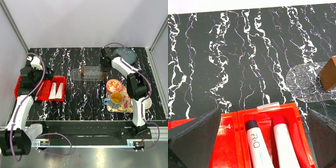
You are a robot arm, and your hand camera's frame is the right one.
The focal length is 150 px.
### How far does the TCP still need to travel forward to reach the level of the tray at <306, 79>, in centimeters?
22.6cm.

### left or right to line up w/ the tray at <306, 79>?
Right.

